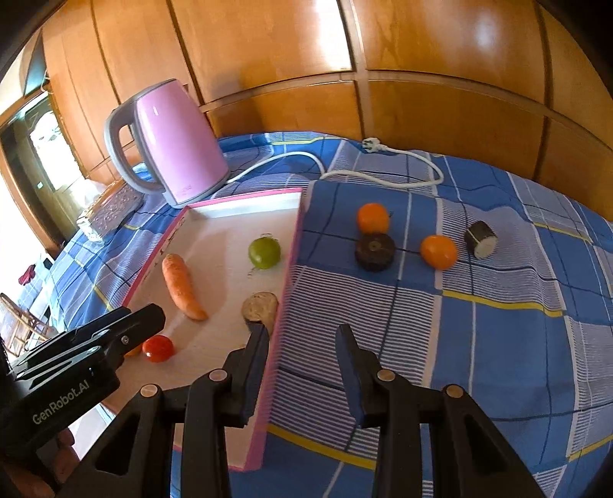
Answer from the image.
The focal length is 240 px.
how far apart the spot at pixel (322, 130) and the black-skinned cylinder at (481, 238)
About 37.2 centimetres, straight-line.
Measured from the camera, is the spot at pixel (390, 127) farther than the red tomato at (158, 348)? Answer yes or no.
yes
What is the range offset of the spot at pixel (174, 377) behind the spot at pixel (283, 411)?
Something like 2.7 centimetres.
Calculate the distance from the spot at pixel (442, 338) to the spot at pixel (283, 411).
13.6 centimetres or so.
